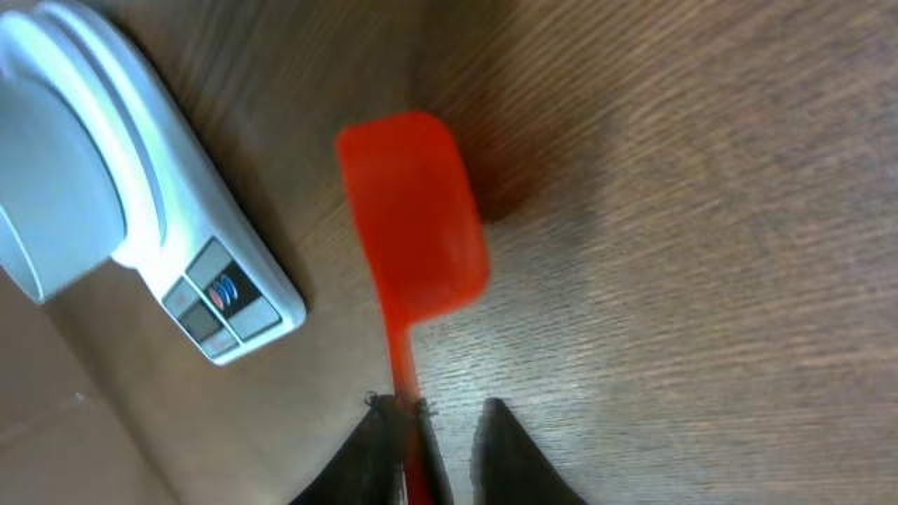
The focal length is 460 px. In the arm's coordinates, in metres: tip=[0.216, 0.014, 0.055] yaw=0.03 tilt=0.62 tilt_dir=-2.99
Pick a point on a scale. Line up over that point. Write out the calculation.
Scale: at (114, 190)
Where the gripper would land: (569, 279)
Offset right in the picture ~ -0.225 m
Offset up in the picture ~ -0.007 m, after correcting for the viewing angle (in raw pixels, the point is above the landing spot)
Picture right, in the arm's axes = (cos(yaw), sin(yaw)) = (cos(0.03), sin(0.03)) = (1.000, 0.030)
Picture up, in the arm's axes = (-sin(yaw), cos(yaw)) = (-0.030, 1.000)
Move = offset right * picture right + offset up * picture up = -0.225 * (1.000, 0.030) + (-0.007) * (-0.030, 1.000) = (-0.225, -0.014) m
Target = tip + move = (0.216, 0.014) + (-0.225, -0.014) = (-0.009, 0.000) m
Distance to move = sqrt((-0.225)**2 + (-0.014)**2) = 0.225 m
Lined up before the move (within 0.02 m)? 0.225 >= 0.02, so no
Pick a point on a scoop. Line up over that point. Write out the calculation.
Scoop: at (413, 205)
Where the gripper would land: (569, 279)
Offset right in the picture ~ -0.027 m
Offset up in the picture ~ 0.033 m
Picture right, in the arm's axes = (cos(yaw), sin(yaw)) = (cos(0.03), sin(0.03)) = (1.000, 0.030)
Picture up, in the arm's axes = (-sin(yaw), cos(yaw)) = (-0.030, 1.000)
Move = offset right * picture right + offset up * picture up = -0.027 * (1.000, 0.030) + 0.033 * (-0.030, 1.000) = (-0.028, 0.032) m
Target = tip + move = (0.216, 0.014) + (-0.028, 0.032) = (0.188, 0.046) m
Distance to move = sqrt((-0.028)**2 + 0.032**2) = 0.043 m
Lined up before the move (within 0.02 m)? 0.043 >= 0.02, so no
